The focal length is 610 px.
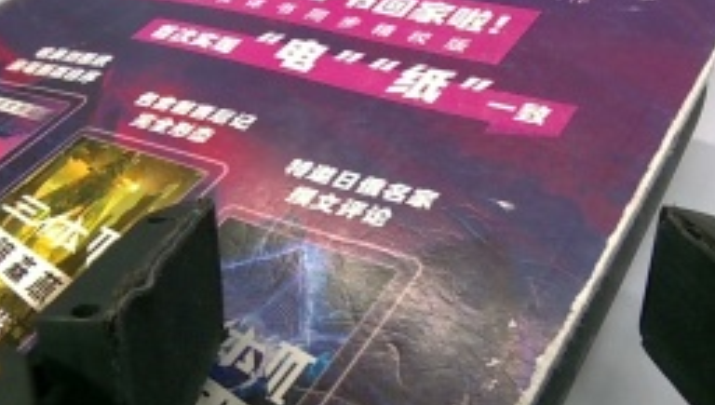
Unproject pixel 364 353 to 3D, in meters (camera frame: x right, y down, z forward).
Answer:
(0.001, 0.025, 0.101)

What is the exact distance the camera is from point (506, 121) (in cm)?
13.5

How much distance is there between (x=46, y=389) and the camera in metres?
0.062

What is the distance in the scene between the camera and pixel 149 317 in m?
0.068

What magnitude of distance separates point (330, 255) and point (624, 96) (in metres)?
0.077

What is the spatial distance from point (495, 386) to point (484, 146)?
0.181ft

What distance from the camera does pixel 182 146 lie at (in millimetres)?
128

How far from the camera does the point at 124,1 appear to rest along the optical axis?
17.9 centimetres

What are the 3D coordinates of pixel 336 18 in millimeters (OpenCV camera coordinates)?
(-5, -51, 168)

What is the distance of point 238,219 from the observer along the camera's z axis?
10.9 centimetres

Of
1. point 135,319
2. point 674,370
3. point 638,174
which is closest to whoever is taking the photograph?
point 135,319

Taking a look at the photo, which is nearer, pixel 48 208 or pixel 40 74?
pixel 48 208

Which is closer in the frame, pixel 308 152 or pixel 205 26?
pixel 308 152

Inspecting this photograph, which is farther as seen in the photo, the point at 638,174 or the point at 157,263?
the point at 638,174

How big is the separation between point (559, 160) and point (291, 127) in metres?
0.059

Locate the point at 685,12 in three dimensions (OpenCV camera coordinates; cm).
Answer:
(8.4, -4.9, 15.3)

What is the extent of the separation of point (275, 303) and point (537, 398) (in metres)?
0.043

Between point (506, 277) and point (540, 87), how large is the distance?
0.054 meters

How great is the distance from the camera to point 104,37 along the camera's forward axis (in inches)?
6.62

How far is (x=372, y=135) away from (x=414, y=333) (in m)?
0.050

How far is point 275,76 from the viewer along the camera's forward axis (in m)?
0.153

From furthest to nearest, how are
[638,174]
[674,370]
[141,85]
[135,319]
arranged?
[141,85], [638,174], [674,370], [135,319]

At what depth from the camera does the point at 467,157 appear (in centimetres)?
13.0
